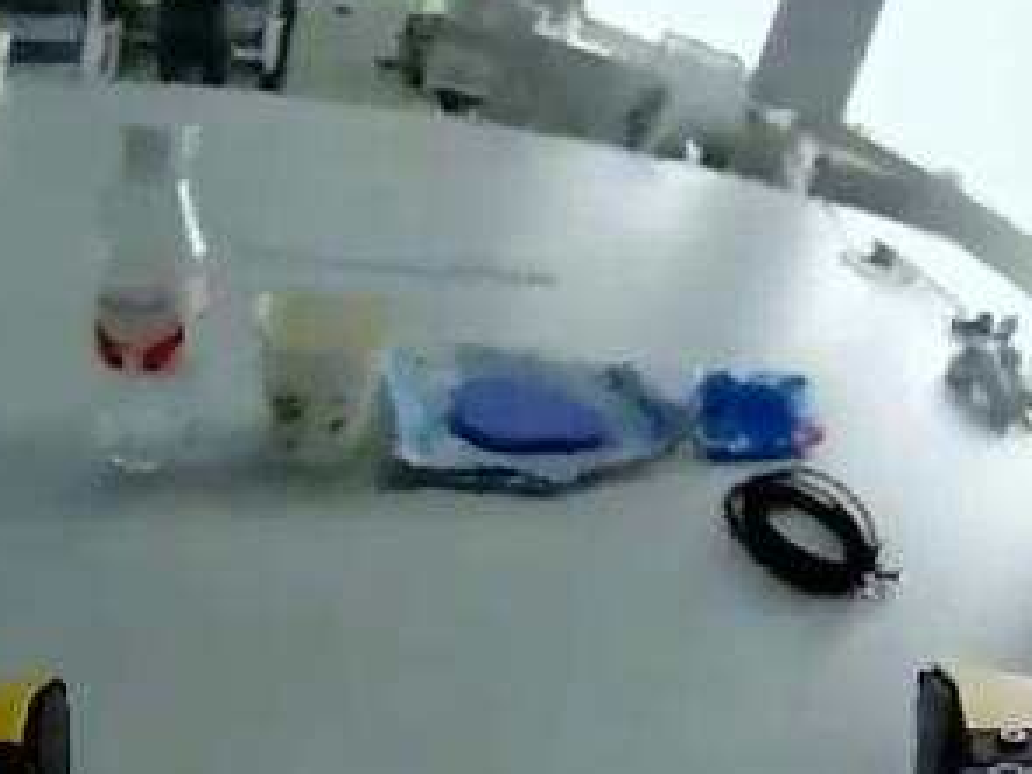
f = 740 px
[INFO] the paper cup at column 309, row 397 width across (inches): 2.3
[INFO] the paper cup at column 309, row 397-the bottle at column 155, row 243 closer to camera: bottle
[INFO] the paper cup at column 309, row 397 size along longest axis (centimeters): 9.6
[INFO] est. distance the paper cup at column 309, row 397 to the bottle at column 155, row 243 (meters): 0.110
